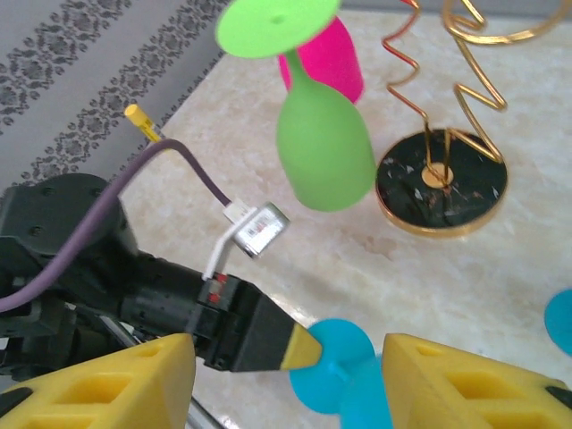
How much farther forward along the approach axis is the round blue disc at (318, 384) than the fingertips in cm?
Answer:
11
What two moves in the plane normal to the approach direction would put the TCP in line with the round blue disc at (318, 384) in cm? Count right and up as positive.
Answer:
2, -16
